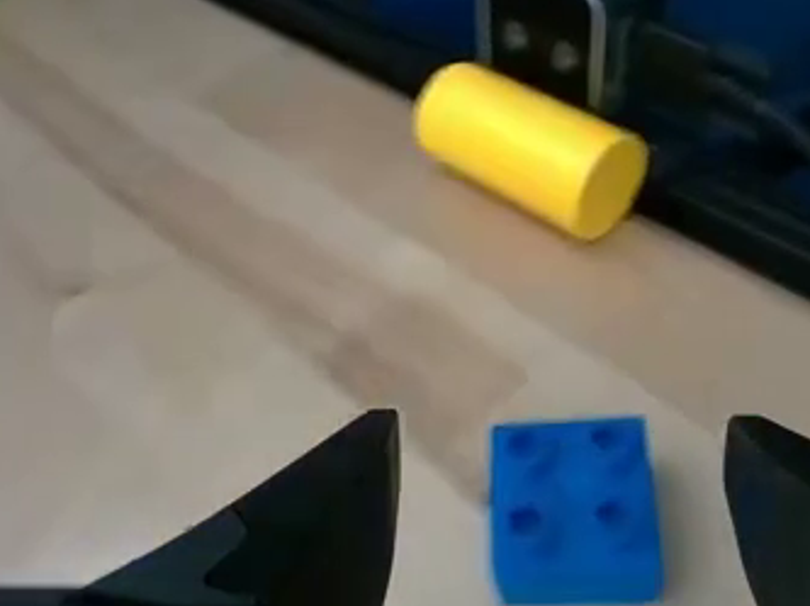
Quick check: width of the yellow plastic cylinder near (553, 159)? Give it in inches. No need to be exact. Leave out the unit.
1
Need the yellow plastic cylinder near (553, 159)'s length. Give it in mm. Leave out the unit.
68
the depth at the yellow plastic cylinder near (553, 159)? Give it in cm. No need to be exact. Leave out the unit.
20
